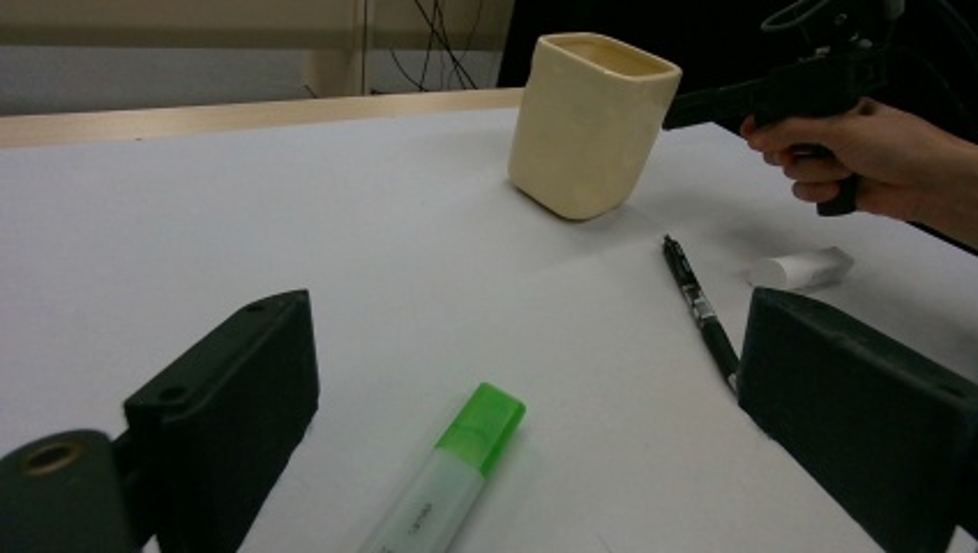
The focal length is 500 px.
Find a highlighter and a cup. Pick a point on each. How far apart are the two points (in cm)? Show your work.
Highlighter: pixel (423, 519), depth ≈ 17.4 cm
Cup: pixel (598, 91), depth ≈ 31.2 cm
Gap across the image ≈ 22.1 cm
Depth gap = 31.2 - 17.4 = 13.8 cm
Total distance = sqrt(gap across the image^2 + depth gap^2) = sqrt(22.1^2 + 13.8^2) = 26.1 cm
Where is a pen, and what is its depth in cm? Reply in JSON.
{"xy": [704, 316], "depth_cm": 30.2}
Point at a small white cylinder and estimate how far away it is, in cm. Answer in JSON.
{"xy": [806, 270], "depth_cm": 34.5}
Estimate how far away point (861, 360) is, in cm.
7.0
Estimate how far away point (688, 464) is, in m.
0.228
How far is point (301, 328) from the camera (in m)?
0.082
